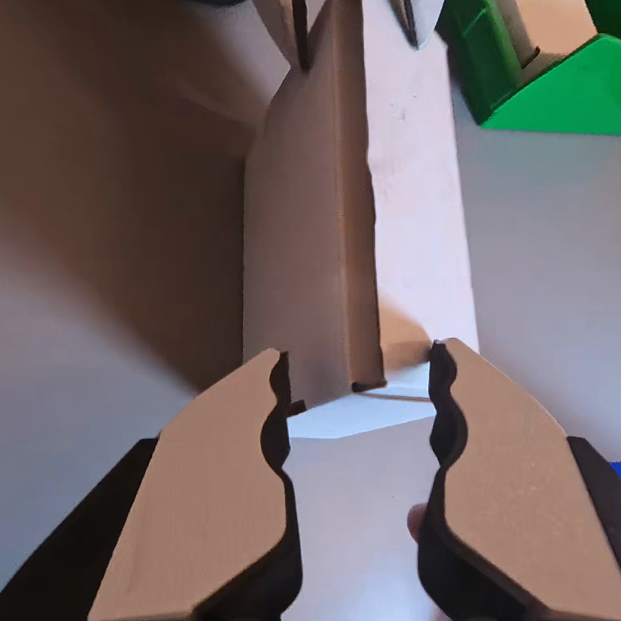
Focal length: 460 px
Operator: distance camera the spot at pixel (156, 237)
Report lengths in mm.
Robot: 236
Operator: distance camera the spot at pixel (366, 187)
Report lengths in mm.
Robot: 156
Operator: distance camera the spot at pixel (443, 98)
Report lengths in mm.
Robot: 182
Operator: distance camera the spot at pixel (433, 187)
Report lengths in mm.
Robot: 164
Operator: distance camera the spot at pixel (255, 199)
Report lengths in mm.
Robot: 239
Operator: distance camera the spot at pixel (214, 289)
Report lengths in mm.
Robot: 239
